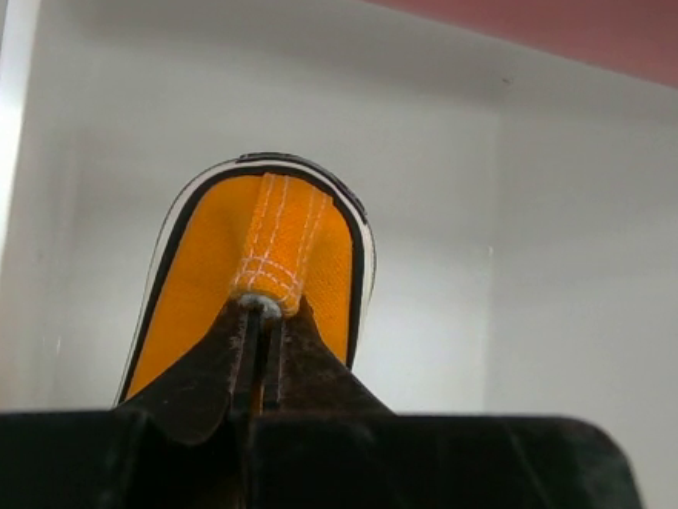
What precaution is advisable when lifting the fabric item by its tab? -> It should be lifted slowly with a firm but moderate grip, so that the stitching is not strained and the tab does not slip.
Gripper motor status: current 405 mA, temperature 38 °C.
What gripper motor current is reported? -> The reported gripper motor current is 405 mA.
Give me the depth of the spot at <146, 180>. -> About 31.7 cm
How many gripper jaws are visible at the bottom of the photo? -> Two jaws.
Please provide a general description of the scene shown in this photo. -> A dark gripper reaches in from the bottom of the photo and meets the stitched tab of an orange fabric item with black and white edging, which appears to be a shoe. The item is set against a smooth, pale surface that resembles the inside of a container. A pinkish-red area is visible in the upper right corner.
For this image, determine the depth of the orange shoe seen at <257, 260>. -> About 12.6 cm
